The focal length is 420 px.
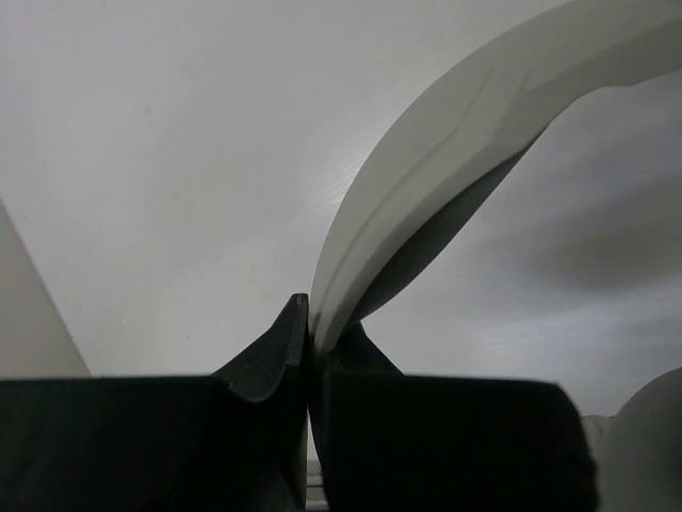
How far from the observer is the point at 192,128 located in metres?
0.371

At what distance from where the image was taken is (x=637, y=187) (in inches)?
9.58

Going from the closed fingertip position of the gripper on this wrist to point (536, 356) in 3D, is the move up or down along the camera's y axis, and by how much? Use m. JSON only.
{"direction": "down", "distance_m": 0.052}

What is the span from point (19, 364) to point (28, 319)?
5.6 cm

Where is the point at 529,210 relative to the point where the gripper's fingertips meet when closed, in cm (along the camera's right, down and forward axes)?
(12.9, -4.9, 12.3)

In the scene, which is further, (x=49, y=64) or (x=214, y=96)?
(x=49, y=64)

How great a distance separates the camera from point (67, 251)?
50.1 cm

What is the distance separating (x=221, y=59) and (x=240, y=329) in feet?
0.800

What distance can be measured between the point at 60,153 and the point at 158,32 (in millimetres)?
198

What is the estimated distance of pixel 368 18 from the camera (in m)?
0.282

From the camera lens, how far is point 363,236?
0.086m

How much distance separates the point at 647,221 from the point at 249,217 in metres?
0.291

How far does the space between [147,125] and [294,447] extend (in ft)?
1.287

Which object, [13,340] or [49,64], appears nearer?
[49,64]

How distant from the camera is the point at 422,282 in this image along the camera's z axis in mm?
317

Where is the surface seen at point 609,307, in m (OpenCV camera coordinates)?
(0.173, 0.031, 0.268)

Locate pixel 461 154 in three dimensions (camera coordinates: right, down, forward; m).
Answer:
(0.022, -0.019, 0.076)

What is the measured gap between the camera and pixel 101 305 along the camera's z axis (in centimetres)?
50.2

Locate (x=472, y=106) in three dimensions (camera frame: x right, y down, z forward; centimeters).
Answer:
(2.5, -3.0, 8.1)

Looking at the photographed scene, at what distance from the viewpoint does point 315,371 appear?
10.3cm

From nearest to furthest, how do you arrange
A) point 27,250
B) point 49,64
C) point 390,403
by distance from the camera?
point 390,403 → point 49,64 → point 27,250

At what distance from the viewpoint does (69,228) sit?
1.600 feet

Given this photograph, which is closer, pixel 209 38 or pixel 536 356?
pixel 536 356

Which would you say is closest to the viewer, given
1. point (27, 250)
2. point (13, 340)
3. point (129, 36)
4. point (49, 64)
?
point (129, 36)

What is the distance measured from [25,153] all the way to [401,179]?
1.851ft

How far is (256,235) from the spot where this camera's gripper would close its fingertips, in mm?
238

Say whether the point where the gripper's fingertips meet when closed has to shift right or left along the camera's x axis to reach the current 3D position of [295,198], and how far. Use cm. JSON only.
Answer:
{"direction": "left", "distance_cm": 3.1}
